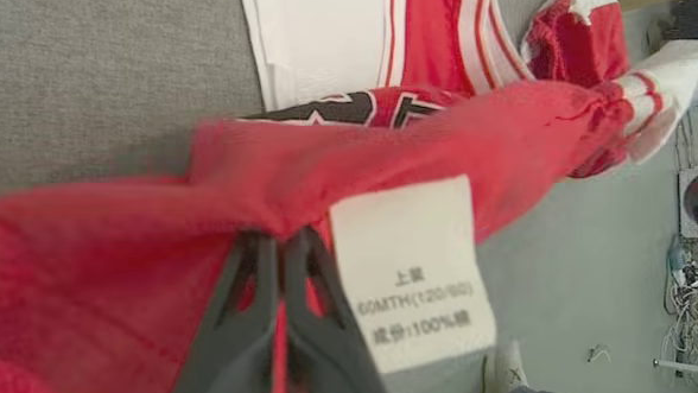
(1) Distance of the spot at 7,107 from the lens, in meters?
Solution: ~0.159 m.
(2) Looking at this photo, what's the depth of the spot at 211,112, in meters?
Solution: ~0.220 m.
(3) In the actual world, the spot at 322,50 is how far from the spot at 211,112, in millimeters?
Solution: ~74 mm.
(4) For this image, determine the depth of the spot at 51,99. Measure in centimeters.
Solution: ~17.0 cm.
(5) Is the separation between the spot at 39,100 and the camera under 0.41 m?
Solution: Yes.
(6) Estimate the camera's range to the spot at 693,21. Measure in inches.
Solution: ~81.9 in.
